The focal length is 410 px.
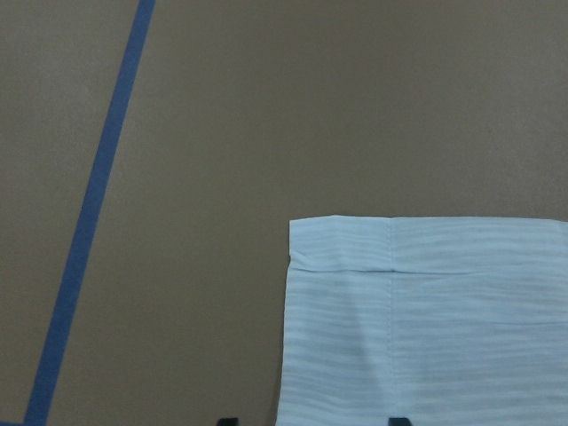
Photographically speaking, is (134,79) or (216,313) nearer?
(216,313)

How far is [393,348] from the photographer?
18.0 centimetres

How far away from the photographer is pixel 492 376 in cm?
17.5

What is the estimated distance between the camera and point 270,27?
0.243m

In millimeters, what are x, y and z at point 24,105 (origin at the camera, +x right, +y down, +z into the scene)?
(-144, -61, 227)

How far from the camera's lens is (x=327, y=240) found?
0.648ft

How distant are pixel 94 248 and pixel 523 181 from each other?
0.704 ft

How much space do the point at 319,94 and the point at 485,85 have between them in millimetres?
91

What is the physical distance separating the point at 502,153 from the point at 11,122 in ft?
0.858

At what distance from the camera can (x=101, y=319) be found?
0.188 meters

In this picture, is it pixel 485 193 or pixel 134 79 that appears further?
pixel 134 79

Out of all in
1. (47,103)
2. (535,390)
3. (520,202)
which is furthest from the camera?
(47,103)

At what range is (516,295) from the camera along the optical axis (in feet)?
0.613

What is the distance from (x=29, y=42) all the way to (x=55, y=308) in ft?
0.525

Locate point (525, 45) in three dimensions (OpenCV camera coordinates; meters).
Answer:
(0.138, -0.097, 0.235)

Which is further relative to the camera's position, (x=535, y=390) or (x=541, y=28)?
(x=541, y=28)

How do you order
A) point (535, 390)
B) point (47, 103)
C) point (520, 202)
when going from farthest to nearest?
point (47, 103)
point (520, 202)
point (535, 390)

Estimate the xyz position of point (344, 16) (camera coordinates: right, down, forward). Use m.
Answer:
(0.036, -0.118, 0.244)

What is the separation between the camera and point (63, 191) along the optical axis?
0.687 ft

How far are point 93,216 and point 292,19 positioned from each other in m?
0.158

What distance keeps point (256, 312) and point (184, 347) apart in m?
0.035

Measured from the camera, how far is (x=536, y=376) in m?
0.174

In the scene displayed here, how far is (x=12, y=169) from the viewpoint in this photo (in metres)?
0.214
